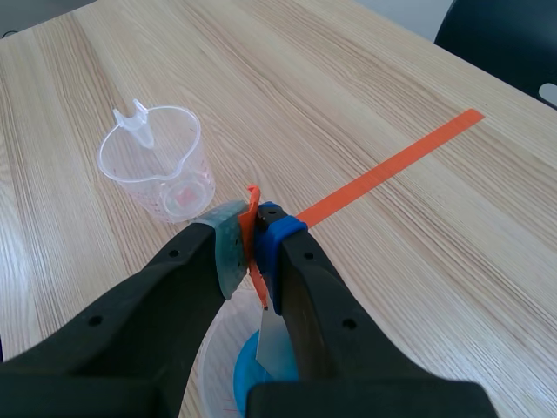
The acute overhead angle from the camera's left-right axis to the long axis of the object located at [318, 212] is 32°.
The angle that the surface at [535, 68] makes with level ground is 73°.
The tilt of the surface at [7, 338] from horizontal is 0°.
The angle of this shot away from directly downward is 33°.
